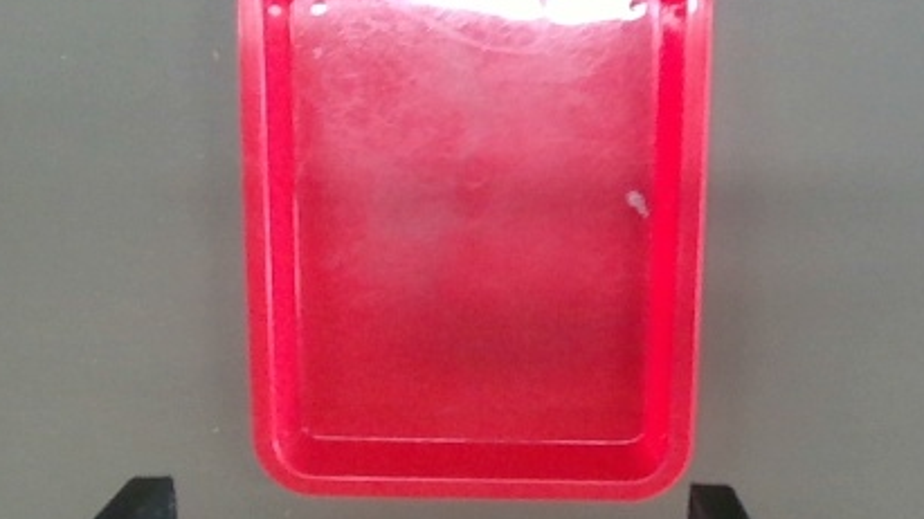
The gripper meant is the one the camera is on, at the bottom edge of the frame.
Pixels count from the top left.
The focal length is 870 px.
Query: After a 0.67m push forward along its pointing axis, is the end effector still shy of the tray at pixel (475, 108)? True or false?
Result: false
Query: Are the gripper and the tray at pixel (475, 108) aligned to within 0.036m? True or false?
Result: false
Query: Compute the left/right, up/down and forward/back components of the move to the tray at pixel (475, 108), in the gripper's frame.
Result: right 0.001m, up 0.064m, forward 0.366m
